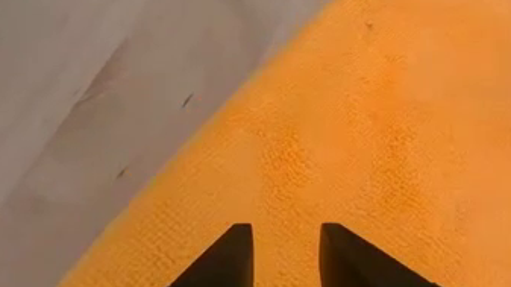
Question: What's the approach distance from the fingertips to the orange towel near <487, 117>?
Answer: The orange towel near <487, 117>: 96 mm.

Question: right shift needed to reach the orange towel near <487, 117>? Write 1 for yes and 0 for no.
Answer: 1

